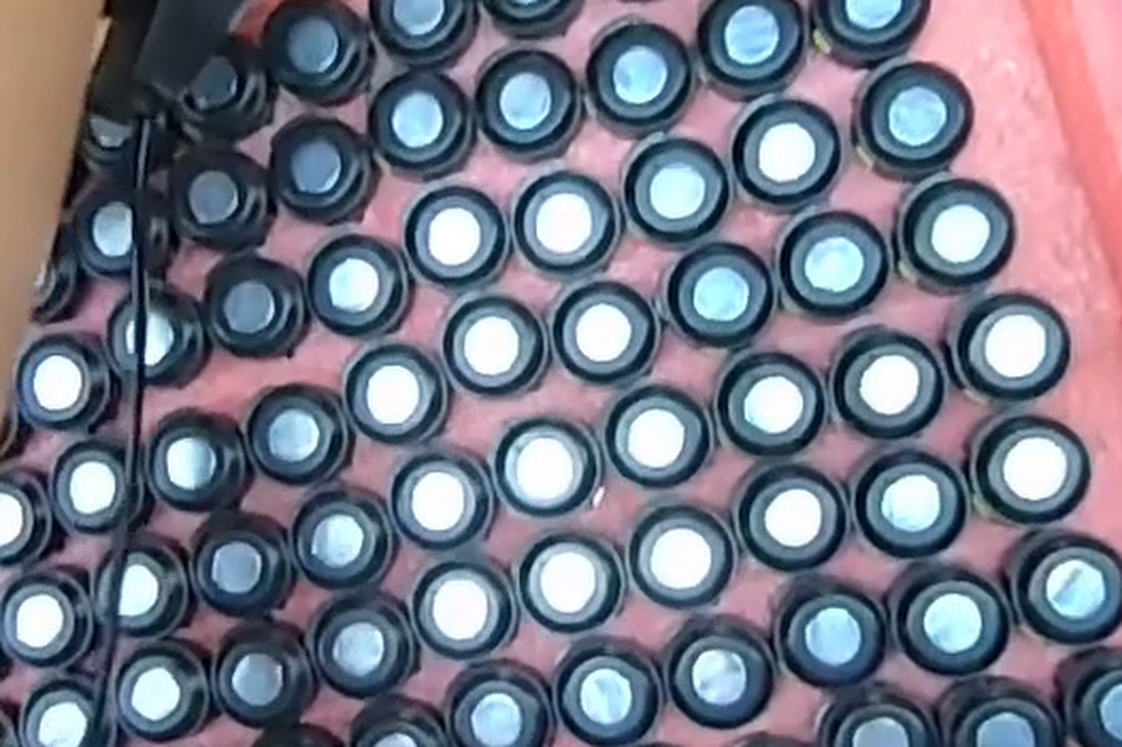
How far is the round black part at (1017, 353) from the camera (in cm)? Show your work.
Endpoints: (949, 346), (1071, 346)
Actual size ≈ 3.1 cm
Size in pixels = 1071 − 949 = 122 px
Focal length ≈ 1210 px
Distance = focal length × actual size / size in pixels = 1210 × 3.1 / 122 = 30.7 cm
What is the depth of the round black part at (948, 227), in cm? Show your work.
Endpoints: (895, 235), (1015, 235)
Actual size ≈ 3.1 cm
Size in pixels = 1015 − 895 = 120 px
Distance = focal length × actual size / size in pixels = 1210 × 3.1 / 120 = 31.3 cm
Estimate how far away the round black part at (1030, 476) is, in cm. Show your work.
Endpoints: (971, 466), (1090, 466)
Actual size ≈ 3.1 cm
Size in pixels = 1090 − 971 = 119 px
Distance = focal length × actual size / size in pixels = 1210 × 3.1 / 119 = 31.5 cm
